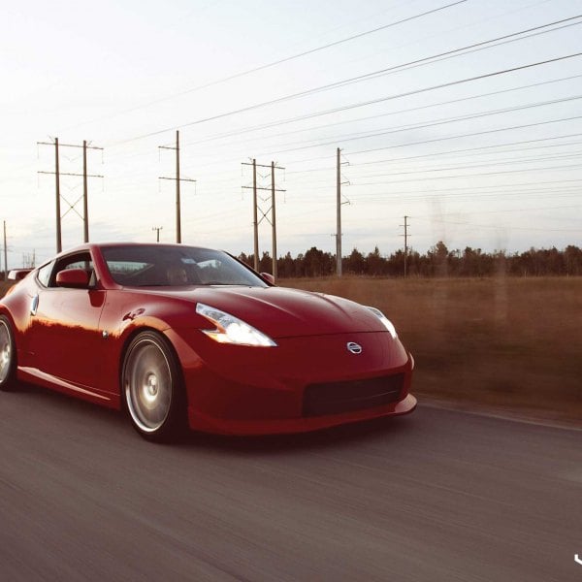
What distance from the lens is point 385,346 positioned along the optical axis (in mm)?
4793

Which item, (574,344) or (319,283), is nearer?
(574,344)

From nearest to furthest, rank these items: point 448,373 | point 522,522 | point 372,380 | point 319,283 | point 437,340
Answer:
point 522,522 → point 372,380 → point 448,373 → point 437,340 → point 319,283

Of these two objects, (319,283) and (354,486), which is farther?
(319,283)

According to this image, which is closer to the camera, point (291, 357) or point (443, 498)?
point (443, 498)

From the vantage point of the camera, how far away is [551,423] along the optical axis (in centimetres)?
504

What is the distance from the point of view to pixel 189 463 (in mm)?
4113

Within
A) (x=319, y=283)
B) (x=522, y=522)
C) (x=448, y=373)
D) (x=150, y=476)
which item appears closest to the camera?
(x=522, y=522)

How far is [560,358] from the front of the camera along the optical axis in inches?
297

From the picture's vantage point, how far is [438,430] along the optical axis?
485 cm

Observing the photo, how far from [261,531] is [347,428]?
1.88 metres

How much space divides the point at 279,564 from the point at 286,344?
1.84m

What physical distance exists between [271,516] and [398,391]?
5.80 ft

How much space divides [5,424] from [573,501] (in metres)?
3.81

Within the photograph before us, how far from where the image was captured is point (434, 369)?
24.6ft

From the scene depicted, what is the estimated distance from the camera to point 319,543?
2883 mm

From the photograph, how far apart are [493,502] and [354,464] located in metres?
0.88

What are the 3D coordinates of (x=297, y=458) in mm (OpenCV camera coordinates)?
(36, 962, 4160)

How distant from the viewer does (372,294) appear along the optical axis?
15.8 meters

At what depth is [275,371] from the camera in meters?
4.28

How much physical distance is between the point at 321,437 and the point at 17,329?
315cm

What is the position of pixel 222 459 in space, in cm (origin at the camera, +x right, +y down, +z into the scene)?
(-39, 97, 418)

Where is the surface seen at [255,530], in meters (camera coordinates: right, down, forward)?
(-0.15, 1.01, 3.05)
